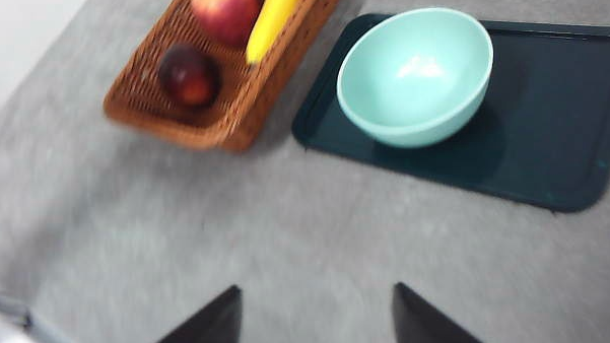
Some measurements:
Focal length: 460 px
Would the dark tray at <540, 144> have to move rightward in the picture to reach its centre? no
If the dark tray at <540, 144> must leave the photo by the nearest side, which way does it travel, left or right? right
